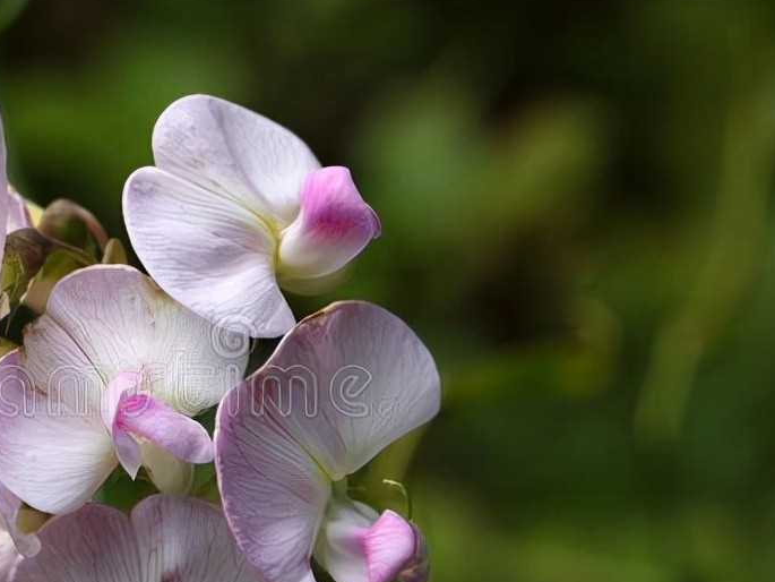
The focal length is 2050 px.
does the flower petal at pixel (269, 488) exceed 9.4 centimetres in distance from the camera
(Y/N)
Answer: Y.
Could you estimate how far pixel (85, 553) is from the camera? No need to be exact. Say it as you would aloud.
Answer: Sixteen centimetres.
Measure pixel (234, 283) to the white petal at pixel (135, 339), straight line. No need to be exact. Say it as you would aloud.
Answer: One centimetre.
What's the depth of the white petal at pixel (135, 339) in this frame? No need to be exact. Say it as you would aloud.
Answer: Sixteen centimetres.
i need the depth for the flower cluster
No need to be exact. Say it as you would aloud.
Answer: Fifteen centimetres.
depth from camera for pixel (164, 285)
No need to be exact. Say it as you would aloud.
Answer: Fifteen centimetres.
